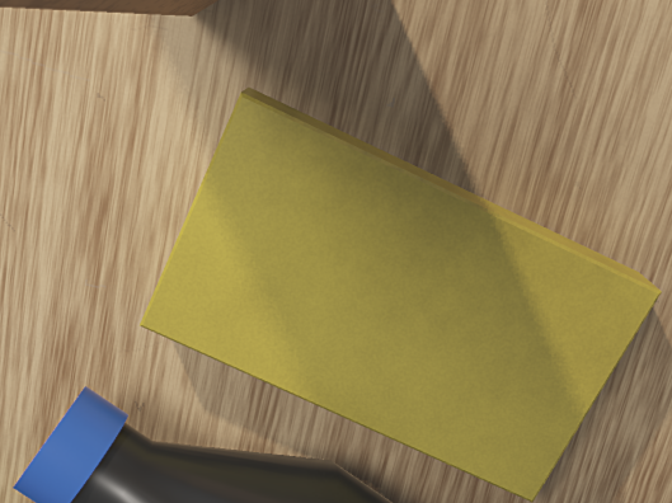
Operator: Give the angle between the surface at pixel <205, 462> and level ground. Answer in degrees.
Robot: 83 degrees
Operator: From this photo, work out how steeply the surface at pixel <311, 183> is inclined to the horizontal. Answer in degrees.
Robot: 0 degrees
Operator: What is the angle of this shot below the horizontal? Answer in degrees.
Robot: 76 degrees
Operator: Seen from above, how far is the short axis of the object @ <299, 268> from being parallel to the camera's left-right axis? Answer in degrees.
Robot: 66 degrees
